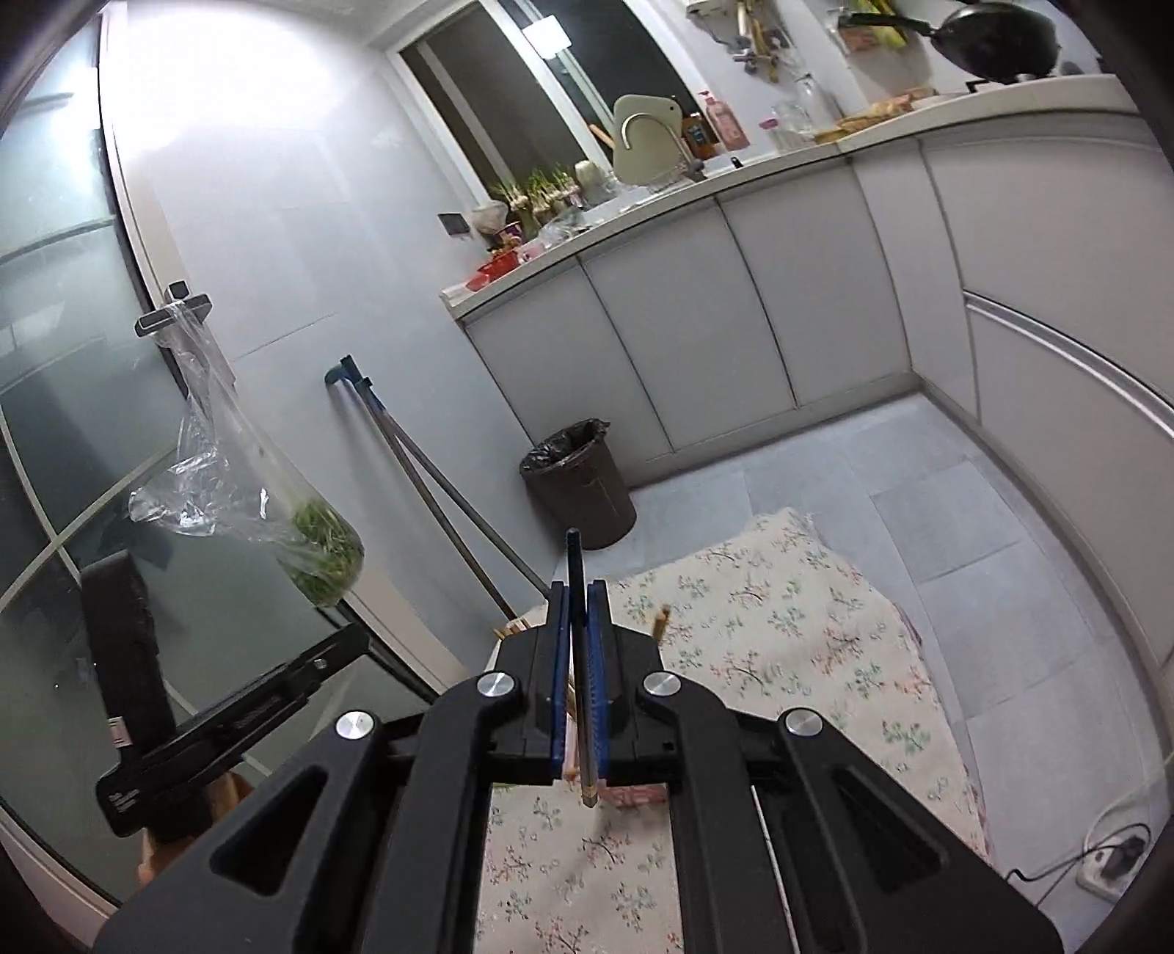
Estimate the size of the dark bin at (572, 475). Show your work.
True span ~ 36.2 cm
Edge pixels: (556, 433), (616, 541)
Span in pixels = sqrt((616 - 556)**2 + (541 - 433)**2) = 124 px
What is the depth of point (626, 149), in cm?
115.4
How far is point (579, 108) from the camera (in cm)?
136.4
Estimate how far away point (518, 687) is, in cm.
7.5
